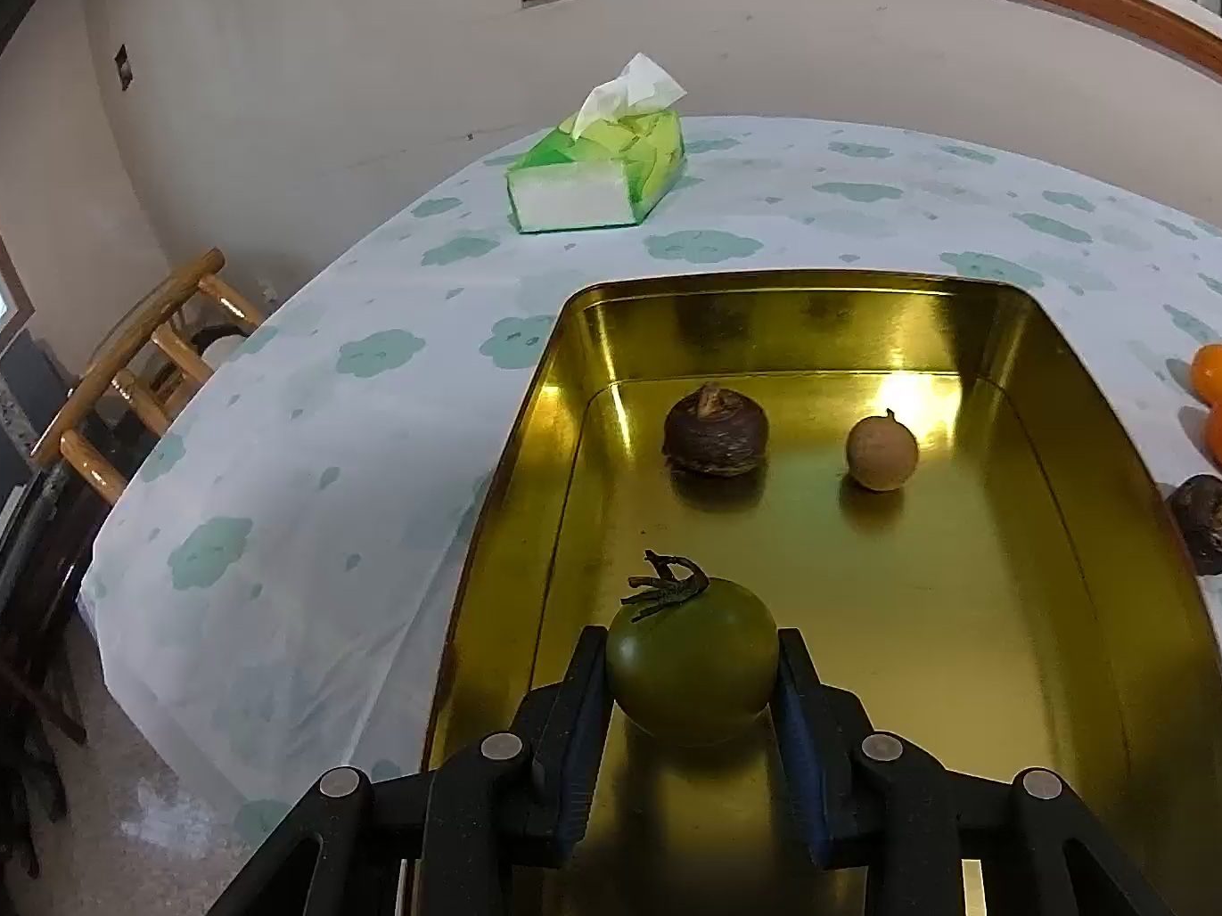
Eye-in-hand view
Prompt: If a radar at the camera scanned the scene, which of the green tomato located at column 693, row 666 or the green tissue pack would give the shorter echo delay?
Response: The green tomato.

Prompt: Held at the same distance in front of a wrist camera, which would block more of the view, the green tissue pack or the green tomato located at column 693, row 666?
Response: The green tissue pack.

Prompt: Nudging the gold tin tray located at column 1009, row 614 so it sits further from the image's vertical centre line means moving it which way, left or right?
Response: Right.

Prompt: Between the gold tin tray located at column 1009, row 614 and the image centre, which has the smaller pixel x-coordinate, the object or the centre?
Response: The centre.

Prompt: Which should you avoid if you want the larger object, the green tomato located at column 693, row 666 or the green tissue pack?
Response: The green tomato.

